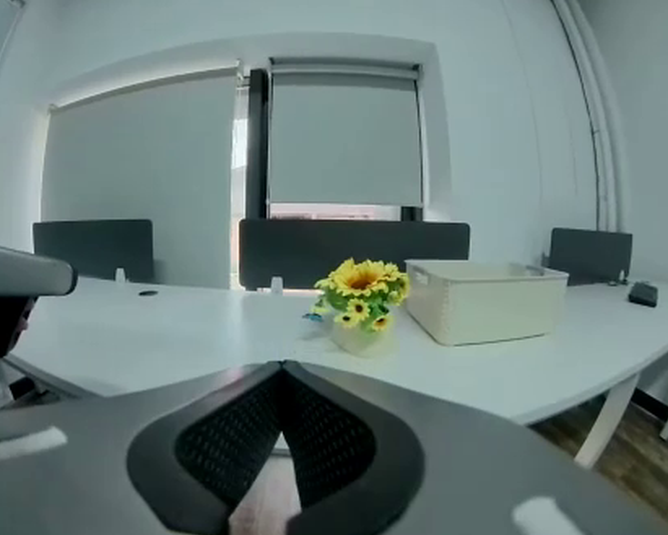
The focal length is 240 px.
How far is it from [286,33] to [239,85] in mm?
329

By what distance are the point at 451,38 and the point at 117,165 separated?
1.626 meters

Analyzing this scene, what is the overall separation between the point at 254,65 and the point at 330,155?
0.574 metres

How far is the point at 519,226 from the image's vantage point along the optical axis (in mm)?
945

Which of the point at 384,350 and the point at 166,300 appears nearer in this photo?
the point at 384,350

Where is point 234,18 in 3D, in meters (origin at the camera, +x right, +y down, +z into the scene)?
(-0.364, -1.015, 0.655)

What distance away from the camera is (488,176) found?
885 millimetres

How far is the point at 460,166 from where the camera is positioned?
86.1cm

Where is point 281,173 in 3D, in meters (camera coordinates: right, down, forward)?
(-0.215, -0.401, 0.975)

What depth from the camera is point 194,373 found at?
33.6 cm

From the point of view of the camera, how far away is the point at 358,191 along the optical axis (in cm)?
102.9

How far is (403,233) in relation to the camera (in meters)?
0.796

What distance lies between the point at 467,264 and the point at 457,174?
376mm

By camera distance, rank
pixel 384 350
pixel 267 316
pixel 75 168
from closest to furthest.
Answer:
pixel 384 350 < pixel 267 316 < pixel 75 168

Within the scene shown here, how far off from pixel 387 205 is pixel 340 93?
0.548 metres

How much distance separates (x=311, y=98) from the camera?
0.933 m

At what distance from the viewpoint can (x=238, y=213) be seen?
101.0cm

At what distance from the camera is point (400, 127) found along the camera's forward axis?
1.004 metres

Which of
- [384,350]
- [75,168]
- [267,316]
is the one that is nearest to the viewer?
[384,350]

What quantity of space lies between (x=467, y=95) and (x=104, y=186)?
1.678 m

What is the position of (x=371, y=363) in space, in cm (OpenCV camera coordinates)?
(6.7, 16.7, 42.3)

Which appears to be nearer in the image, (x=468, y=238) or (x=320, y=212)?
(x=468, y=238)
